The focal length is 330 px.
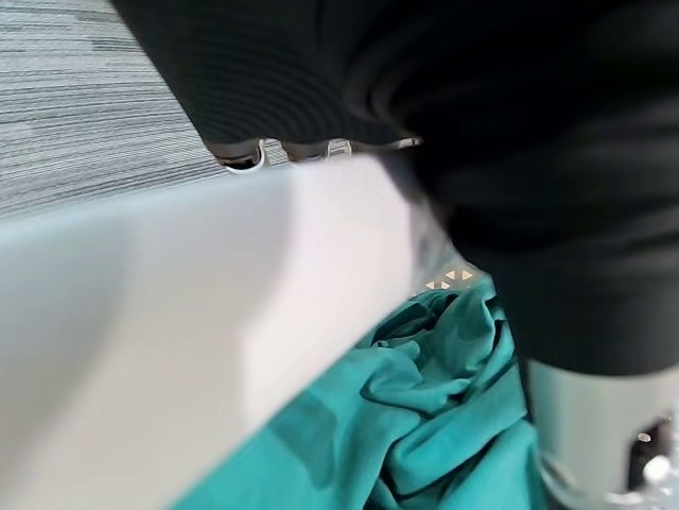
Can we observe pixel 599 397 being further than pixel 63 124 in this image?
No

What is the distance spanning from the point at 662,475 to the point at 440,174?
0.079 metres

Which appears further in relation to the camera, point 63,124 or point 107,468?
point 63,124

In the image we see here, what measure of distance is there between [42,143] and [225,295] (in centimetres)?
59.0

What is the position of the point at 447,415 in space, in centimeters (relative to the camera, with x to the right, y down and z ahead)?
(4.1, 5.8, 13.7)

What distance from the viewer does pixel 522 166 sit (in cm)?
5.2

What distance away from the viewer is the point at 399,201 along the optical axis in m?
0.073

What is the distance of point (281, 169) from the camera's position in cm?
6.3

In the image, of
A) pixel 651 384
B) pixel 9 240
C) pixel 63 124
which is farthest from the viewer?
pixel 63 124

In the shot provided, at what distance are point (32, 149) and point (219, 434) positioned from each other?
23.27 inches

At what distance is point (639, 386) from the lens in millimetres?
64

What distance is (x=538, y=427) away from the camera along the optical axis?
81mm

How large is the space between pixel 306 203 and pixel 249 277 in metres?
0.017

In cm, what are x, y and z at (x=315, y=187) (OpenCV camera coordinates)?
(-0.6, -1.7, 6.4)

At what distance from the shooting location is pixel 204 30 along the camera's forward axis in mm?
59

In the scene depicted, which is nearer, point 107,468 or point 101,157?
point 107,468

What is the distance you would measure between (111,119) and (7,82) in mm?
121

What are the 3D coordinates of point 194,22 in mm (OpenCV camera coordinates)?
(-27, -44, 58)

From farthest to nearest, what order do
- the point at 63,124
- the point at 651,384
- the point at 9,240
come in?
the point at 63,124 → the point at 651,384 → the point at 9,240

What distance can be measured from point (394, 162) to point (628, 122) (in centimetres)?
3.9

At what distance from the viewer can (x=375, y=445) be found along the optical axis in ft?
0.418

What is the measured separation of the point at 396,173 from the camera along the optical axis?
0.235 ft

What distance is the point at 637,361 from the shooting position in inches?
2.41
